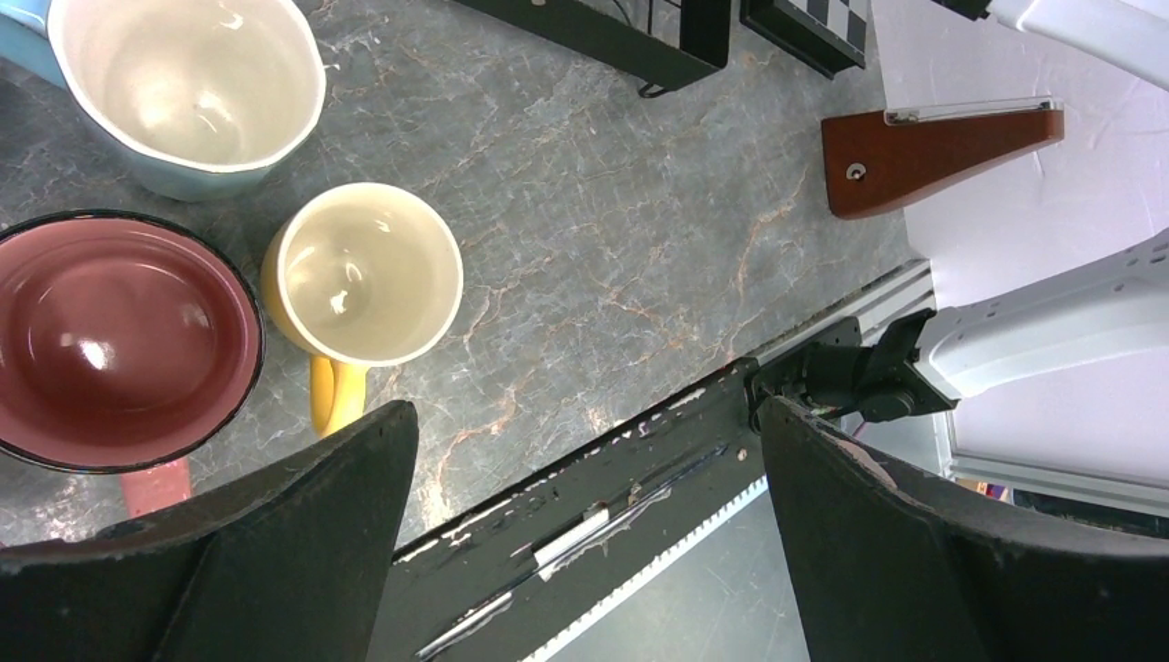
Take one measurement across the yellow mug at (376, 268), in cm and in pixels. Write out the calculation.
Actual size ≈ 8.3 cm
Edge pixels: (298, 344), (435, 212)
Size in pixels = √((435 − 298)² + (344 − 212)²) = 190 px
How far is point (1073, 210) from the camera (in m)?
0.654
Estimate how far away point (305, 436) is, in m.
0.337
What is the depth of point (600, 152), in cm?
46.2
